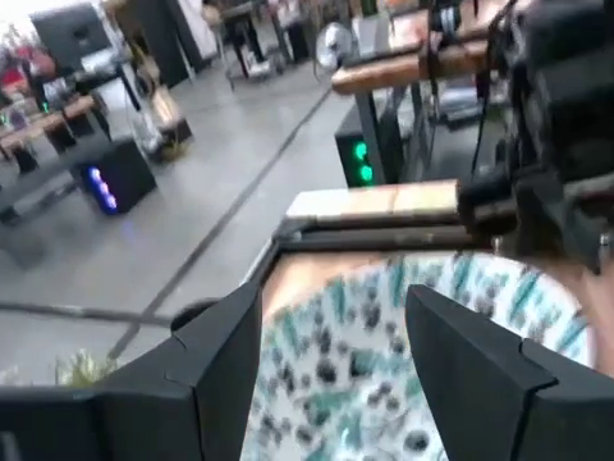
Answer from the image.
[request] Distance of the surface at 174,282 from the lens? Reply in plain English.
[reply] That's 2.18m.
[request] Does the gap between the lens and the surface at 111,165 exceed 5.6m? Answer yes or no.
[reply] No
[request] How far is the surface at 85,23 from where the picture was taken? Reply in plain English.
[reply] It's roughly 3.22m from the lens.
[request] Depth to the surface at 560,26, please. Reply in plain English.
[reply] Estimated at 0.31m.
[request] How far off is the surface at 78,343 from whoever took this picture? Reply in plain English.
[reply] Around 1.95m.
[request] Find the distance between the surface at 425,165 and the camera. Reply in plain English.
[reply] The camera is 2.35m from the surface at 425,165.
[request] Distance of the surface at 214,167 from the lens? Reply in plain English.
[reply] 3.54m.
